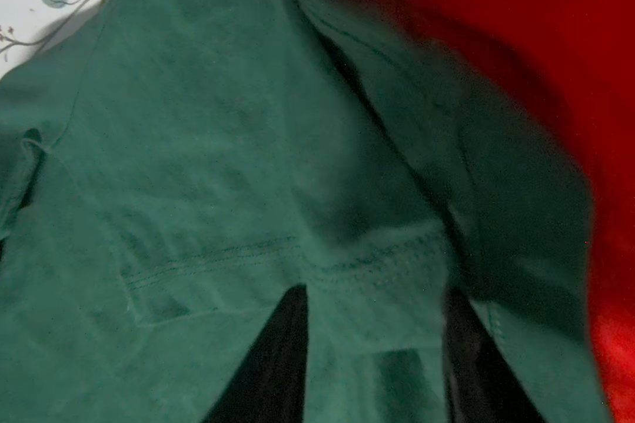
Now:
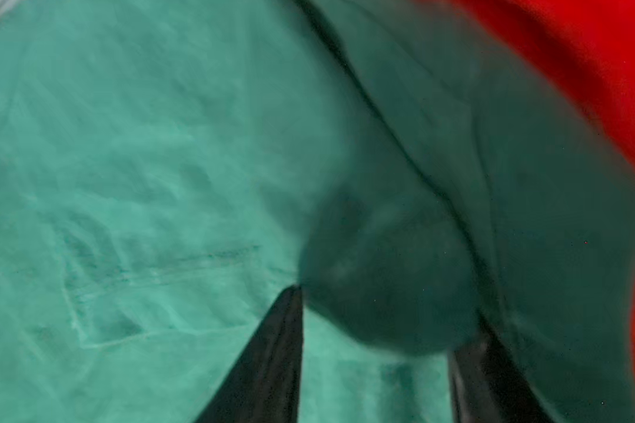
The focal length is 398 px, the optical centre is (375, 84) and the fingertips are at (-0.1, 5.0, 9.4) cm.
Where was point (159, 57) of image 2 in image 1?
[202, 76]
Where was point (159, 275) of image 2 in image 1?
[204, 263]
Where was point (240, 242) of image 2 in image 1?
[274, 234]
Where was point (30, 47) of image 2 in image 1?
[90, 69]
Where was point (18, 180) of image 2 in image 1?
[77, 183]
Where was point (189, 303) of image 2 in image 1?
[231, 287]
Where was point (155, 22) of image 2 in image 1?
[198, 47]
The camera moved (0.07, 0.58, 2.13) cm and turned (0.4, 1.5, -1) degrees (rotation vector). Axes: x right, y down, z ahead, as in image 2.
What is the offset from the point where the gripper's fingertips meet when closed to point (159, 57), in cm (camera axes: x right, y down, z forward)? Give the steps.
Match in image 1: (202, 76)
Lens distortion: small
Corrected for the turn = (202, 76) rotated by (-0.4, -1.5, 1) degrees = (190, 76)
Shift in x = 190 - 159 = 31 px
Pixels from centre = 190 - 375 = -185 px
Depth = (focal length * move right - pixels from centre * move ahead) / shift = (398 * 0.07 - (-185) * 2.13) / 31 = (27.86 - (-394.05)) / 31 = 421.91 / 31 = 13.6 cm
Right of the camera = (x - centre x) * depth / focal length = (159 - 375) * 13.6 / 398 = -7.4 cm
Down from the camera = (y - centre y) * depth / focal length = (57 - 84) * 13.6 / 398 = -0.9 cm
From the fingertips = (right, down, depth) - fingertips = (-7.4, -0.9, 13.6) - (-0.1, 5.0, 9.4) = (-7.3, -5.9, 4.2) cm
Between the fingers? no
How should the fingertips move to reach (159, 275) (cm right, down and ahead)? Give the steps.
Match in image 1: (204, 263)
Lens distortion: small
Corrected for the turn = (204, 263) rotated by (-0.4, -1.5, 1) degrees = (188, 265)
Shift in x = 188 - 159 = 29 px
Pixels from centre = 188 - 375 = -187 px
Depth = (focal length * move right - pixels from centre * move ahead) / shift = (398 * 0.07 - (-187) * 2.13) / 29 = (27.86 - (-398.31)) / 29 = 426.17 / 29 = 14.7 cm
Right of the camera ≈ -8.0 cm
Down from the camera ≈ 6.6 cm
From the fingertips = (right, down, depth) - fingertips = (-8.0, 6.6, 14.7) - (-0.1, 5.0, 9.4) = (-7.9, 1.6, 5.3) cm
Between the fingers? no
